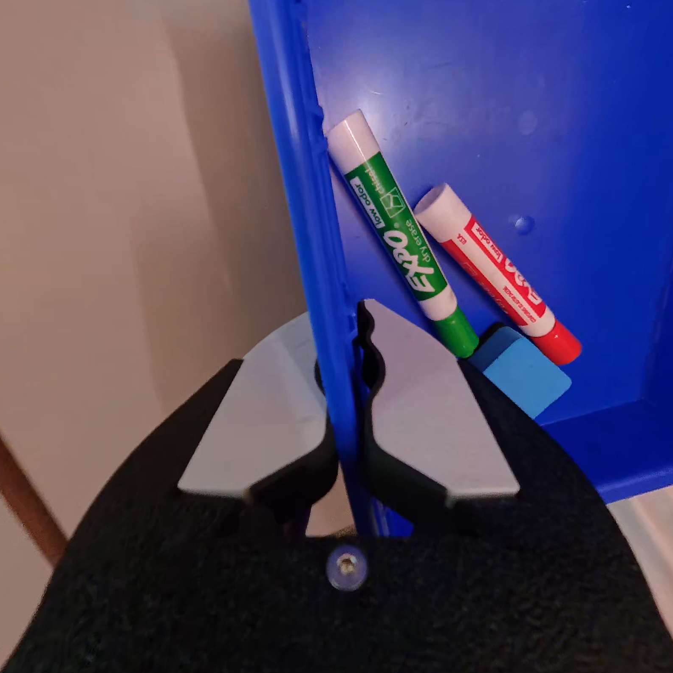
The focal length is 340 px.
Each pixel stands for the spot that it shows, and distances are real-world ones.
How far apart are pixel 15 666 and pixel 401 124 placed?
0.572ft

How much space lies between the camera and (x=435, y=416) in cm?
7.7

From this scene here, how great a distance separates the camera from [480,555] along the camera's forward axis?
50 mm

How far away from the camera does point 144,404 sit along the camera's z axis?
25.3 cm

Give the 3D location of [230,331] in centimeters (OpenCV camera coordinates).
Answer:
(-7.6, -0.4, 25.3)

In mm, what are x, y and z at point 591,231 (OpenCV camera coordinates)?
(130, -54, 168)

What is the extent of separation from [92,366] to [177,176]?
0.441ft

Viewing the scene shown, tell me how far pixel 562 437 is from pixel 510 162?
0.160 meters

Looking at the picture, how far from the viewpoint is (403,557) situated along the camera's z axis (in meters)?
0.050

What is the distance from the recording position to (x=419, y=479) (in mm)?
65

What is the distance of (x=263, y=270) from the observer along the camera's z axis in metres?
0.243

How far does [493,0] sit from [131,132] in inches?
7.33

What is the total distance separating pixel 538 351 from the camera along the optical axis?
0.551ft

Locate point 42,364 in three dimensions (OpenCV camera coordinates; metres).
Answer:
(-0.184, 0.018, 0.223)

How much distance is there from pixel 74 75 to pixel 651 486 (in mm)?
371

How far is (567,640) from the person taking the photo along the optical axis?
42 millimetres

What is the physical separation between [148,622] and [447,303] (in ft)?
0.475

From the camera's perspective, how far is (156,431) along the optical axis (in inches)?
2.99
